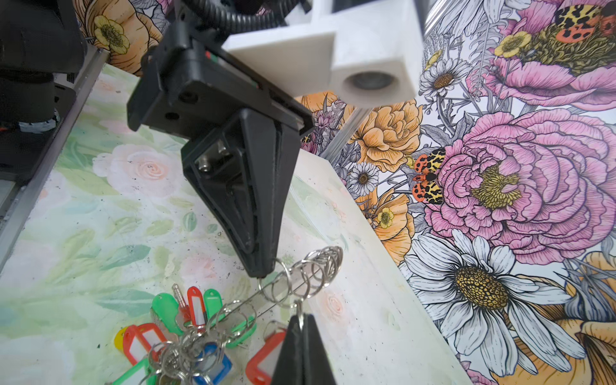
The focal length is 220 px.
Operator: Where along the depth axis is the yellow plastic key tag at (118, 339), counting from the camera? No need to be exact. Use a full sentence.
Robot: From the lens, the yellow plastic key tag at (118, 339) is about 196 millimeters away.
